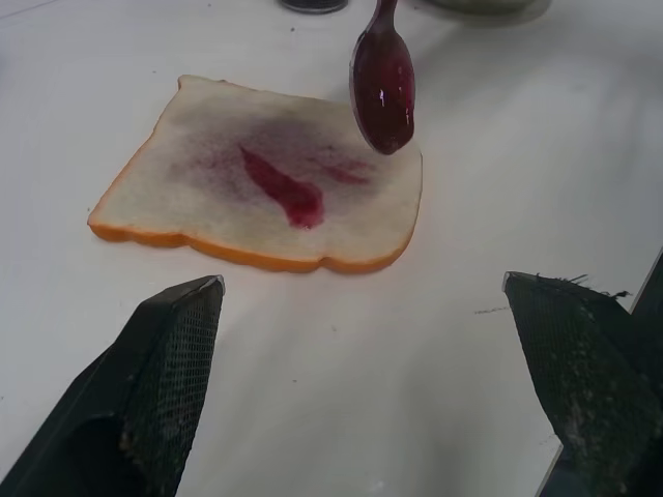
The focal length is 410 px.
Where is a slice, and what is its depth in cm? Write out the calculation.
Pixel: (265, 180)
Edge pixels: (134, 155), (418, 206)
Apparent size = √((418 - 134)² + (206 - 155)²) = 289 px
True size ≈ 12.7 cm
Distance from the camera = focal length × true size / apparent size = 410 × 12.7 / 289 = 18.0 cm
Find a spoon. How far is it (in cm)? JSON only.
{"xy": [380, 64], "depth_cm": 13.7}
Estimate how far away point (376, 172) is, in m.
0.185
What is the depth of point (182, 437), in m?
0.074
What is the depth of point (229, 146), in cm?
18.8
